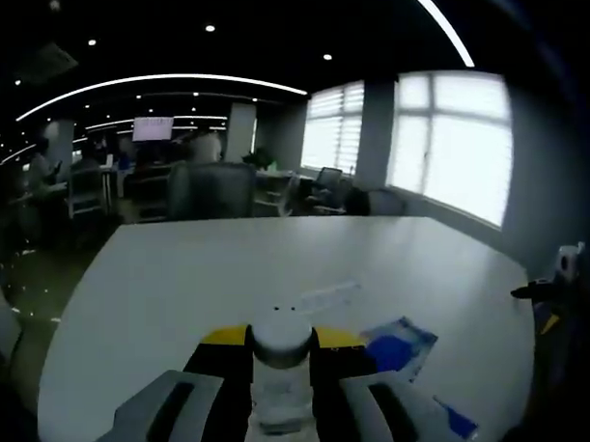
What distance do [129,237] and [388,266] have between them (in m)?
0.874

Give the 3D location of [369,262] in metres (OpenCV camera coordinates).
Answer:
(0.226, 0.126, 0.581)

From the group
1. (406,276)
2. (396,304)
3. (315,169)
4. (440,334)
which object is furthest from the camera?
(315,169)

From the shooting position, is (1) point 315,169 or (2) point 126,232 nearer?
(2) point 126,232

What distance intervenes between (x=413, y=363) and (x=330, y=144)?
13.499 ft

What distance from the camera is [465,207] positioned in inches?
68.24

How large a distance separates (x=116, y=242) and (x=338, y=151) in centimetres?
383.8

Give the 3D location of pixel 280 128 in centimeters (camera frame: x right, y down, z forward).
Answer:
(-40.8, -265.3, 544.4)

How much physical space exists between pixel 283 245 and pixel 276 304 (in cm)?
27.2

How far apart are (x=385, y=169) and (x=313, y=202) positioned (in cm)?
123.4

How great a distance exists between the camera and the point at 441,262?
612 mm

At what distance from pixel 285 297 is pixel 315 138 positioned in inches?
173.51

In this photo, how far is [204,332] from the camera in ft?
0.934

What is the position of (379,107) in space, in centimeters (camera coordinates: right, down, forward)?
(135.8, -182.2, 269.3)

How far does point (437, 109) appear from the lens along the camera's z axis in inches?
73.83

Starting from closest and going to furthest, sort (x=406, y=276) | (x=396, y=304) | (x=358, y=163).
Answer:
(x=396, y=304) → (x=406, y=276) → (x=358, y=163)

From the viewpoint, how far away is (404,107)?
2.347 m

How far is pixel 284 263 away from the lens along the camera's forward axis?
21.13 inches

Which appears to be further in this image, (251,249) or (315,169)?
(315,169)

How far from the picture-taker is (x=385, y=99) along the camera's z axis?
2564 mm

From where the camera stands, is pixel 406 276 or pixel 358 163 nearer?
pixel 406 276

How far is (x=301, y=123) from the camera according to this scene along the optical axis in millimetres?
4635

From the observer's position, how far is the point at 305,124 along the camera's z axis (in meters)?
4.540
